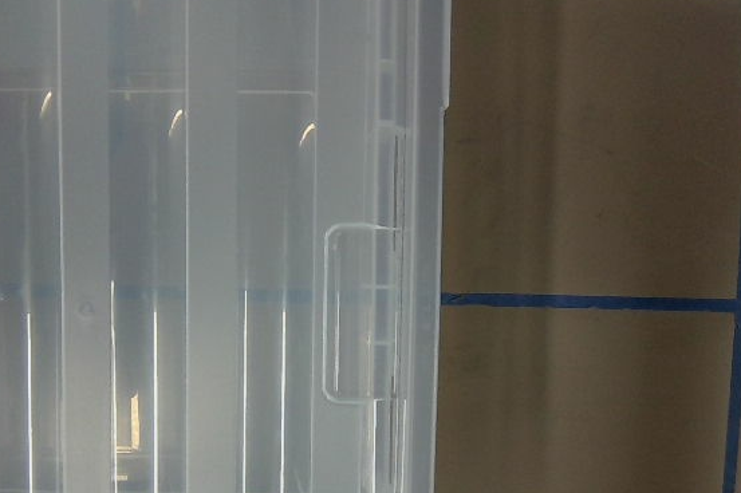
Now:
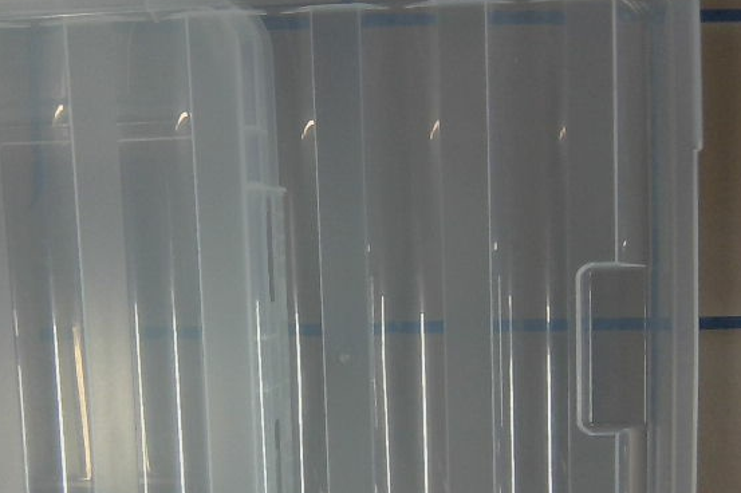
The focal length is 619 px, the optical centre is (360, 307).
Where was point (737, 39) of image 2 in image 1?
out of view
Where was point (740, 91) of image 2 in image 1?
out of view
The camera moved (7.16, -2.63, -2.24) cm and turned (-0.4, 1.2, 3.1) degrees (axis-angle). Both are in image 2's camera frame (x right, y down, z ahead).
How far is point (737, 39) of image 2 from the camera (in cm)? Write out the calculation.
Match in image 1: out of view, so can't triangulate
Depth ≈ 47.8 cm
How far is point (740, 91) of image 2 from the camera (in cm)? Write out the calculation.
Match in image 1: out of view, so can't triangulate
Depth ≈ 48.1 cm
